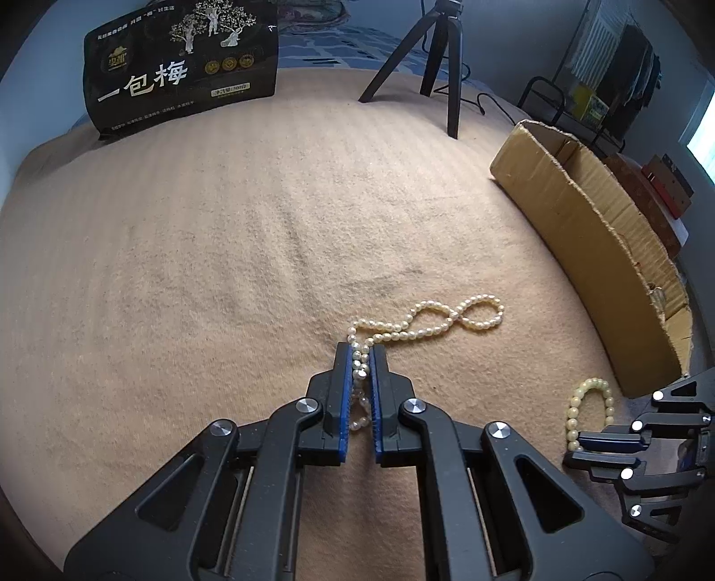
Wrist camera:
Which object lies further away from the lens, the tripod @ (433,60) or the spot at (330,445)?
The tripod @ (433,60) is farther.
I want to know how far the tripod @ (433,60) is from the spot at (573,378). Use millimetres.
393 millimetres or so.
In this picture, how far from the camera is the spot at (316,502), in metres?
About 0.087 metres.
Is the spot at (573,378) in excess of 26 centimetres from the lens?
No.
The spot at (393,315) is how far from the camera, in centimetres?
13.9 centimetres.
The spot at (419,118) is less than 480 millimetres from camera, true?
Yes.
